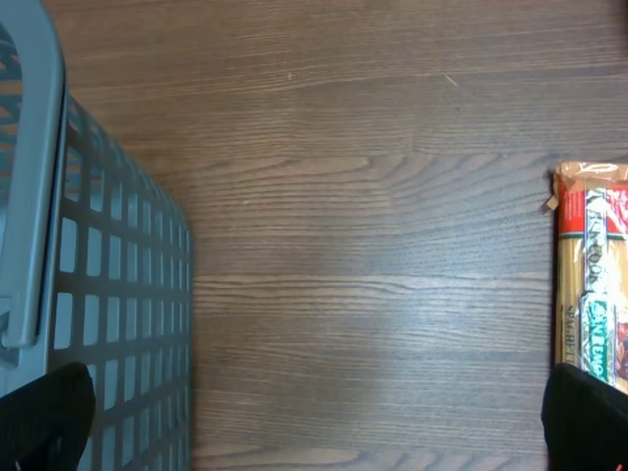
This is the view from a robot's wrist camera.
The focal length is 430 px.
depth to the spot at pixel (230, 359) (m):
0.42
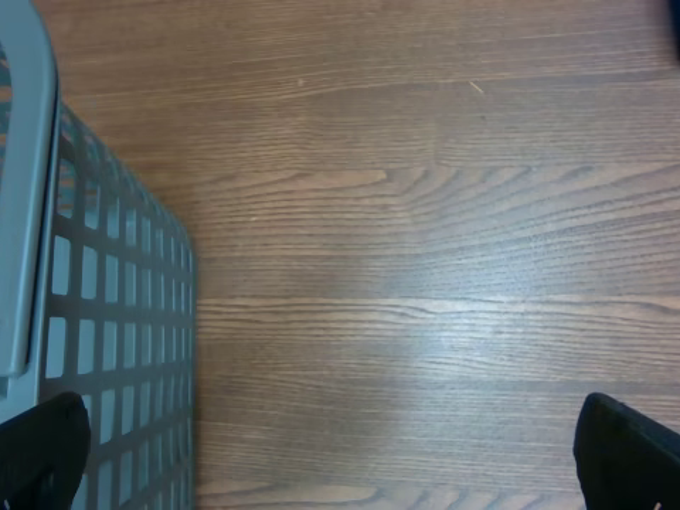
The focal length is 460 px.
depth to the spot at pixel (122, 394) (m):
0.25
